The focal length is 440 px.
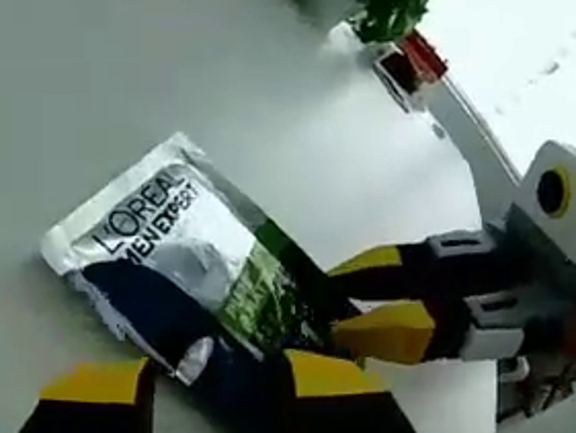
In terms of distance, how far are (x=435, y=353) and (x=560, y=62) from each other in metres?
2.369

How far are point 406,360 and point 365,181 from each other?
252 mm

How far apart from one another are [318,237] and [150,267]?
0.144m

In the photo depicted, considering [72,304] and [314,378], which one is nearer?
[314,378]

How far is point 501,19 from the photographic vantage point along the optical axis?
1.954 m

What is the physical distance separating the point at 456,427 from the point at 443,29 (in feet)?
7.407

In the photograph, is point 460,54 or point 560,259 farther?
point 460,54

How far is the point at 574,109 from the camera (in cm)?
192.9

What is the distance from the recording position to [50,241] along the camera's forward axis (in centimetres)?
12.5

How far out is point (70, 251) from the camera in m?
0.129

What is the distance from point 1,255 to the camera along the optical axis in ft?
0.356

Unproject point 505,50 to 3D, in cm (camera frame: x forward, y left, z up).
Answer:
(199.8, -120.3, 82.8)

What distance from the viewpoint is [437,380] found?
297mm

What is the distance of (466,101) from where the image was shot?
2.144m

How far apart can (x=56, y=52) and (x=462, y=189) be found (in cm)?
101.4

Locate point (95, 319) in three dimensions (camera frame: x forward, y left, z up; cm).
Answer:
(12.5, 5.9, -3.4)

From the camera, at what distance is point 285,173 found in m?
0.293

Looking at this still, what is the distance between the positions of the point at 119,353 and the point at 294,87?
1.136 ft

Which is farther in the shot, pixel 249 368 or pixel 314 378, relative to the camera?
pixel 249 368

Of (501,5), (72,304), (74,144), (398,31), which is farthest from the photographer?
(501,5)

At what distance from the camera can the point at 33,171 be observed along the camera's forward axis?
0.134 meters

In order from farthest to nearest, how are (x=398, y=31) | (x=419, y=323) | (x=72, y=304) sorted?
(x=398, y=31), (x=419, y=323), (x=72, y=304)

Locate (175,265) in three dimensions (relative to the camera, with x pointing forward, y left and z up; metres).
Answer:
(0.159, 0.042, -0.019)
